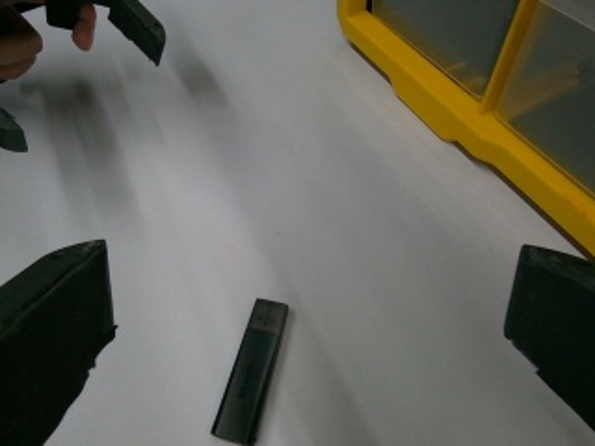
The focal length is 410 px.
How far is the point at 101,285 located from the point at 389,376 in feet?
0.445

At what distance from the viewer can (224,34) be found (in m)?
0.332

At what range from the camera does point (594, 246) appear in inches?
7.39

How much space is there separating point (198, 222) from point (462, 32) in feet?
0.575

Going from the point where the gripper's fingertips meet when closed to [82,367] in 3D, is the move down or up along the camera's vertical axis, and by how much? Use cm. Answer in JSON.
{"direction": "down", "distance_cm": 2.1}

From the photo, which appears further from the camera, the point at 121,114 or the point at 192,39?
the point at 192,39

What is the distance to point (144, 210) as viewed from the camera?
235mm

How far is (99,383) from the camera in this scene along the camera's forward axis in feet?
0.593

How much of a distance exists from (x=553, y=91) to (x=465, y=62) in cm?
5.3

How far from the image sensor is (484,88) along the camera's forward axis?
219 mm

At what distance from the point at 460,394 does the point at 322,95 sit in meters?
0.198

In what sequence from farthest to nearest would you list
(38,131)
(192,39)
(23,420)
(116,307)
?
1. (192,39)
2. (38,131)
3. (116,307)
4. (23,420)

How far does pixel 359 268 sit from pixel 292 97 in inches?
5.43

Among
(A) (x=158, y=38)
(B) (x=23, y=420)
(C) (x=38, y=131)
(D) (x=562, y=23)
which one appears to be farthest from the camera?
(C) (x=38, y=131)

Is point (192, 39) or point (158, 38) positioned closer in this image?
point (158, 38)

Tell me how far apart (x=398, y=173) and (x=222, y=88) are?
14.5cm

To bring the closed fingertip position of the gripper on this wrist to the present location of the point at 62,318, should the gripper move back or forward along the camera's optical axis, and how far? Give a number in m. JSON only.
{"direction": "back", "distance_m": 0.046}

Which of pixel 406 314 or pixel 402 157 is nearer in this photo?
pixel 406 314

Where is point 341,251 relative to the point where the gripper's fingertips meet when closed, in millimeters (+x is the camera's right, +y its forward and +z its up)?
(22, 98, -8)

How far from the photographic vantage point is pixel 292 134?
26.1 cm

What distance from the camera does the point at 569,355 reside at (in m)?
0.079

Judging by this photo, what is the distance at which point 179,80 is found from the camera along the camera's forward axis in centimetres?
30.3

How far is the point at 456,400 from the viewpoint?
0.555 ft

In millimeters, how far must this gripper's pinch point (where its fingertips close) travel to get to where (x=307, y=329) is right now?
88

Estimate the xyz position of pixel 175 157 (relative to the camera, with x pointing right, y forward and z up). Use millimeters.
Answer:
(-80, 258, 43)

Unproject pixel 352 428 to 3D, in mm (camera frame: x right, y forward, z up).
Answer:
(22, 165, -83)

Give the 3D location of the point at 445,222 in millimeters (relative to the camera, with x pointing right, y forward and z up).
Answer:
(76, 217, 1)
